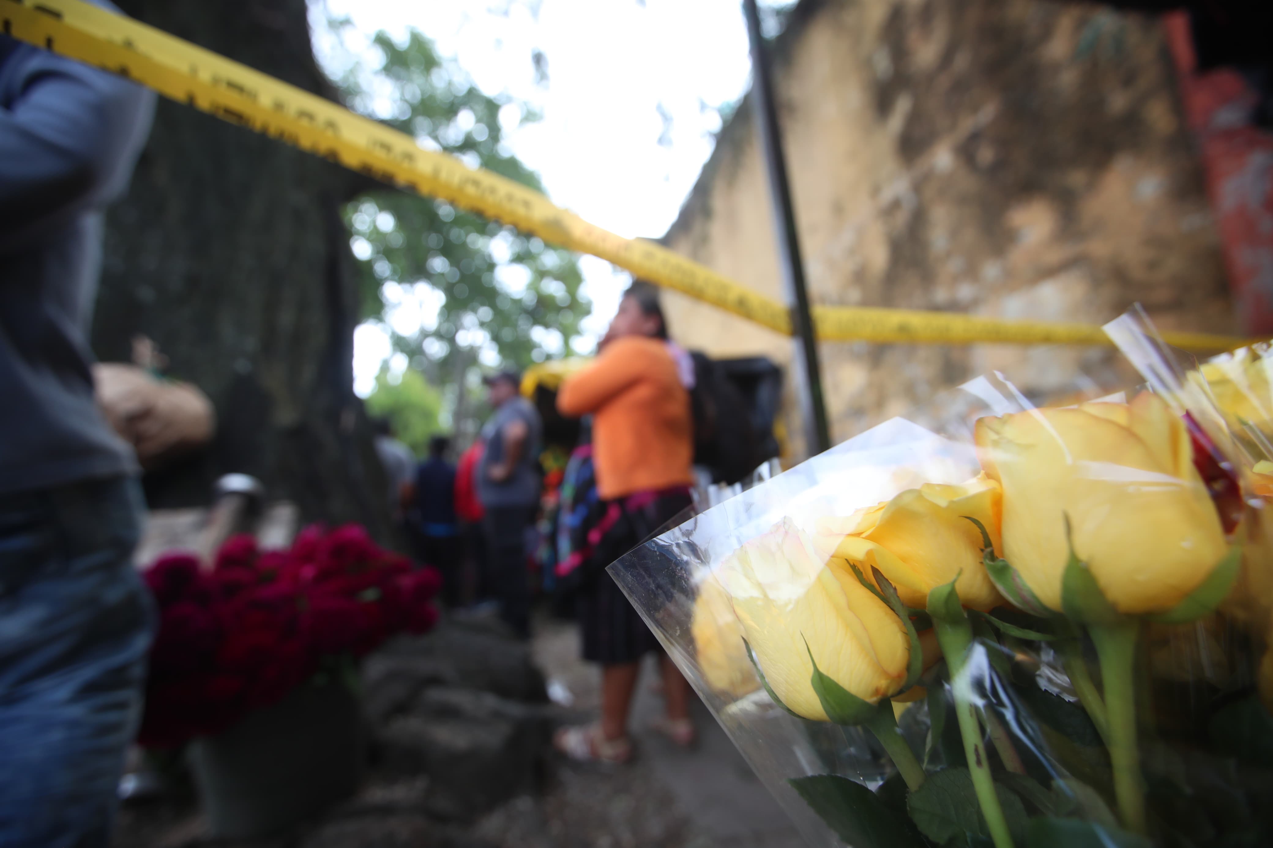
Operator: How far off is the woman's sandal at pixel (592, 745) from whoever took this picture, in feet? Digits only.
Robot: 8.4
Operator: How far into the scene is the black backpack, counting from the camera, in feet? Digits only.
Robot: 8.7
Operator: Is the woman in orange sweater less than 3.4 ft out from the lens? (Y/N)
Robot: N
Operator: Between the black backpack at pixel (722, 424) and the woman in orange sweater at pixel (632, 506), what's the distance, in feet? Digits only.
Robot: 1.8
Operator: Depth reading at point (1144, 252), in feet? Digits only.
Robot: 9.9
